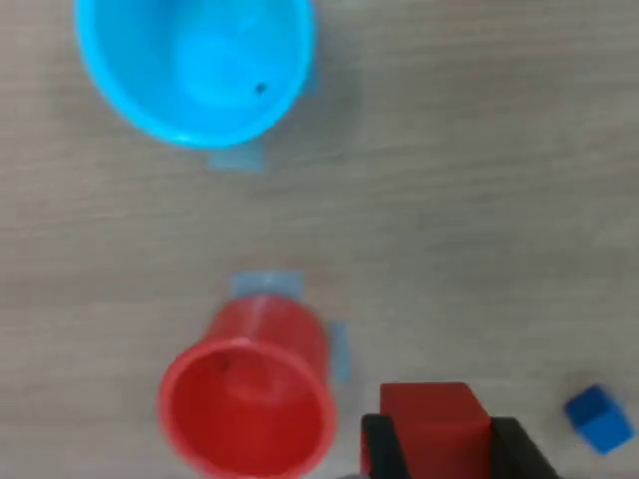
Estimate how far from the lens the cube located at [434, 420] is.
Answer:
about 0.151 m
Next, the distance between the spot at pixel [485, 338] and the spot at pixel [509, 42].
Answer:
about 0.172 m
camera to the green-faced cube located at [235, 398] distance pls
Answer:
This image doesn't seem to have a green-faced cube in it.
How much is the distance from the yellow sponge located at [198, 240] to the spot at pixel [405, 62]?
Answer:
The camera can't see the yellow sponge from here.
